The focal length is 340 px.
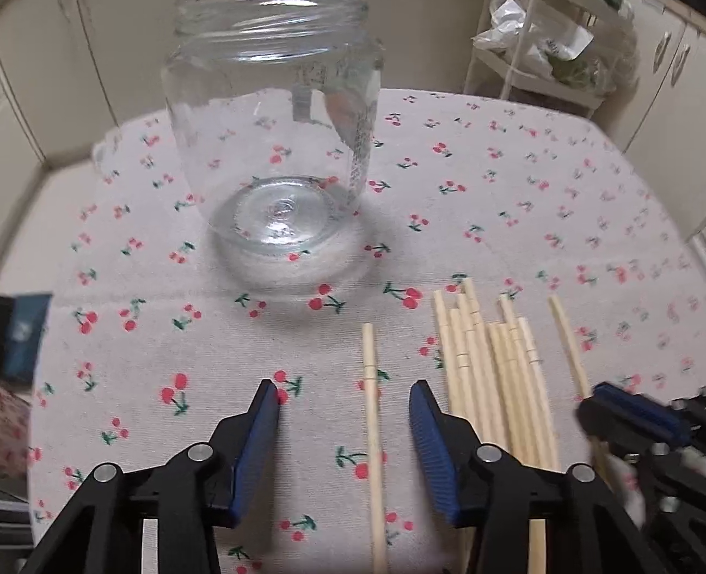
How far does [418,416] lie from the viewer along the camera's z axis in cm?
11.3

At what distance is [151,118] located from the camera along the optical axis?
0.23 meters

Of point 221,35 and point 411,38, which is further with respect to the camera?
point 411,38

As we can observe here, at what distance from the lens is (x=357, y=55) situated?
9.2 cm

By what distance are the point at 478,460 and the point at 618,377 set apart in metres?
0.14

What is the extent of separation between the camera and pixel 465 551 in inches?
3.82

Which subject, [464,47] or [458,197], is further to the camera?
[464,47]

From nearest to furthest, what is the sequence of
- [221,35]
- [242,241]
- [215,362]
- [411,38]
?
1. [221,35]
2. [215,362]
3. [242,241]
4. [411,38]

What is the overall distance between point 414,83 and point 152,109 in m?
0.74

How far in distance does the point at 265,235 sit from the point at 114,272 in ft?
0.30

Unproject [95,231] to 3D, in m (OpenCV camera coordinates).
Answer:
(-0.159, -0.037, 0.161)

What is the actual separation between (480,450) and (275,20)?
0.429 ft

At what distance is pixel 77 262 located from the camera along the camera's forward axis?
0.486ft

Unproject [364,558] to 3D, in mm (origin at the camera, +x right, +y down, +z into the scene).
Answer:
(6, 101, 95)

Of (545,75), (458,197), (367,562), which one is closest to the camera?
(367,562)

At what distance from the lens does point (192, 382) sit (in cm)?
12.6

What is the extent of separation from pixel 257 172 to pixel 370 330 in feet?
0.27

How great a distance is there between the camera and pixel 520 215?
0.643 ft

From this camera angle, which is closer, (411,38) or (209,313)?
(209,313)

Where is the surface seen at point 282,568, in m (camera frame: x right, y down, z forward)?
(-0.025, 0.104, 0.090)

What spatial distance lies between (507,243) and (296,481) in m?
0.17

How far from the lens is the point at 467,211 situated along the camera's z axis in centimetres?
19.2

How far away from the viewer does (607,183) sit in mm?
235
